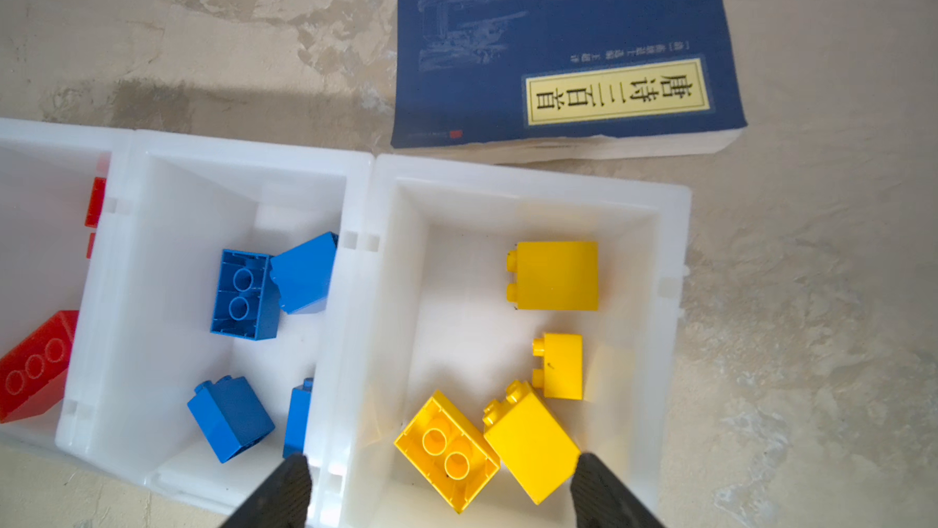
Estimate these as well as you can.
If this photo were flipped horizontally, left to right, would the book be on the right or left side of the blue lego near (225, 407)?
Answer:
left
Going to the book after the blue brick near (302, 267), would the gripper head right or left?
Answer:
right
If you subtract the horizontal image position of the yellow lego near (442, 442) from that of the blue lego near (225, 407), measured from the left edge, is the result positive?
Answer:
no
